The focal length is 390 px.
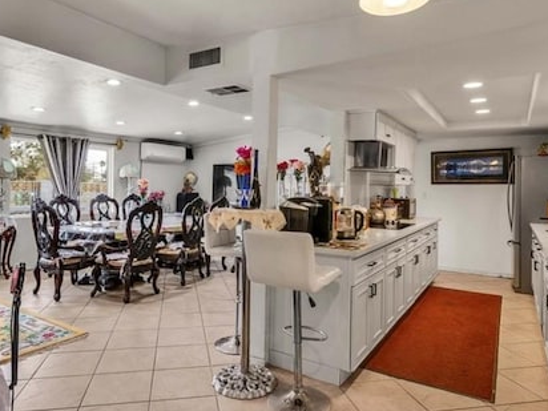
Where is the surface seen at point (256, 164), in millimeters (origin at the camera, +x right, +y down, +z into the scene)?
(-132, -297, 2741)

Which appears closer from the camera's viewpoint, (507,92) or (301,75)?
(301,75)

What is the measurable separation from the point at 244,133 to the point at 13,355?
6250mm

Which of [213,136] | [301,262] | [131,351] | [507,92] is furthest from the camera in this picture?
[213,136]

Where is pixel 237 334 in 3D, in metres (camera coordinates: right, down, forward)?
(-0.30, 1.03, 3.13)

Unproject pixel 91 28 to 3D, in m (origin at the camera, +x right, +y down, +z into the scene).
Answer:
(-1.27, -1.23, 2.60)

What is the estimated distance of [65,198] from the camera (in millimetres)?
5157

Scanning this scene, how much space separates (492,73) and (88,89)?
11.5 feet

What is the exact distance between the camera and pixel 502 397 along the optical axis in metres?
2.50

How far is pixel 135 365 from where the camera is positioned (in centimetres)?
275

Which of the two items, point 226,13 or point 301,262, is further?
point 226,13

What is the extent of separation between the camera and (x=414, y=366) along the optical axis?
2873mm

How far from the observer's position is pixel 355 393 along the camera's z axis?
8.17 ft

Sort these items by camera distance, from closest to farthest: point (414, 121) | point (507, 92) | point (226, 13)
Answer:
point (226, 13), point (507, 92), point (414, 121)

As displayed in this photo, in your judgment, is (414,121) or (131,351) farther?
(414,121)

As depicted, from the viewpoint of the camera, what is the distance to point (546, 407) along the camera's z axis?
2394 mm

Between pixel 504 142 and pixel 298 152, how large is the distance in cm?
322

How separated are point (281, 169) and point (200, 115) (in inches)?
112

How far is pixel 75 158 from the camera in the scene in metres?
6.15

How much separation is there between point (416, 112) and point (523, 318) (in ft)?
7.70

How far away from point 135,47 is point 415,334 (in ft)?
11.0

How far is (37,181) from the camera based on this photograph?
19.4ft

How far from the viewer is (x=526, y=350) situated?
322 cm
